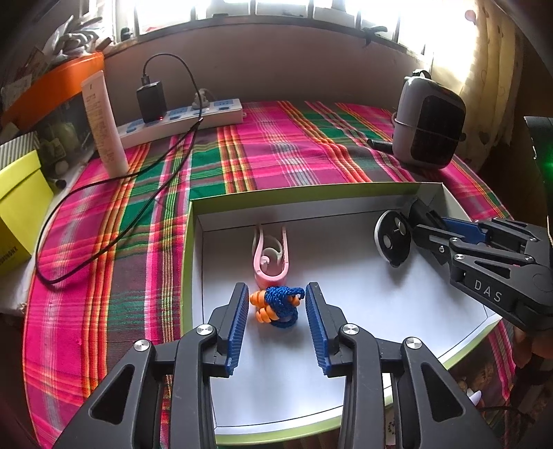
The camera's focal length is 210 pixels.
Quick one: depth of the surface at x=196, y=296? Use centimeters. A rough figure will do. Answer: 12 cm
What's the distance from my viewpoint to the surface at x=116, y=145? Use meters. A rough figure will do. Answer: 0.19 m
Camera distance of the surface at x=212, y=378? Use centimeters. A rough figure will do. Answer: 10 cm
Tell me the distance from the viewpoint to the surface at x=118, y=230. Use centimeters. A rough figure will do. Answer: 16 cm
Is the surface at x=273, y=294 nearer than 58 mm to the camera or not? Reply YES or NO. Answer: NO
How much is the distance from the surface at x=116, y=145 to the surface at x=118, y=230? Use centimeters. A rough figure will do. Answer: 12 cm
